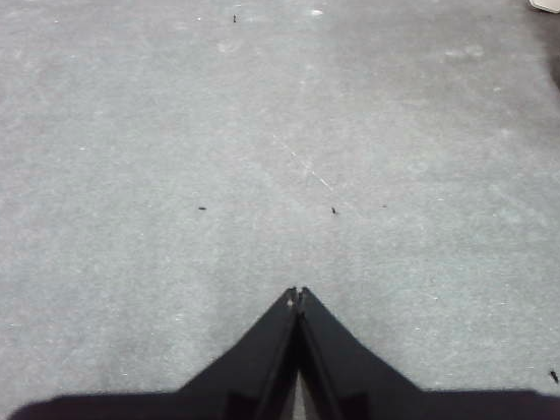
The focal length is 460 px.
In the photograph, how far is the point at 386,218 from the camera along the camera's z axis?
0.806 ft

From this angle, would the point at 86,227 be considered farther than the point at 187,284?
Yes

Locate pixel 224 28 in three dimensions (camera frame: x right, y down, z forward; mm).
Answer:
(-50, -161, 415)

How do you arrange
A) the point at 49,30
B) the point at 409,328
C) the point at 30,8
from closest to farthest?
the point at 409,328
the point at 49,30
the point at 30,8

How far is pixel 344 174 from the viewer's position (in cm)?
27.2

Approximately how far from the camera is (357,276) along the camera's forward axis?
0.22 m

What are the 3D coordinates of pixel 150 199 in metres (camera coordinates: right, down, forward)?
(-0.072, -0.006, 0.261)

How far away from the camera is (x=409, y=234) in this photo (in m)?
0.24

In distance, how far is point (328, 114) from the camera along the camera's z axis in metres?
0.32

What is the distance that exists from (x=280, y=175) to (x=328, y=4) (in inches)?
10.07

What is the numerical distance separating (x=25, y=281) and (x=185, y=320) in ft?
0.27

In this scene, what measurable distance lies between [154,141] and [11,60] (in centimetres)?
17.7

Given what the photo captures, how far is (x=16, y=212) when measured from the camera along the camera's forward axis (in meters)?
0.26

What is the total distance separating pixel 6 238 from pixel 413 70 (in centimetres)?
29.4

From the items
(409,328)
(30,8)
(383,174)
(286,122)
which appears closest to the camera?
(409,328)

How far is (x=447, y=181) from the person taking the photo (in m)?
0.26

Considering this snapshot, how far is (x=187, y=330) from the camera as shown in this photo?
203mm

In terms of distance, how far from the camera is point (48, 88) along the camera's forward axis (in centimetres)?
34.8

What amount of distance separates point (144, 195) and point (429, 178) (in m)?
0.16

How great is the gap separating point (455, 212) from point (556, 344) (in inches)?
3.21

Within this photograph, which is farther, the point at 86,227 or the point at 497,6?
the point at 497,6

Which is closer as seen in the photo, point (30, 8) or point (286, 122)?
point (286, 122)

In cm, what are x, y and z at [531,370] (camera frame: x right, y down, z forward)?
(10.1, 6.5, 18.3)
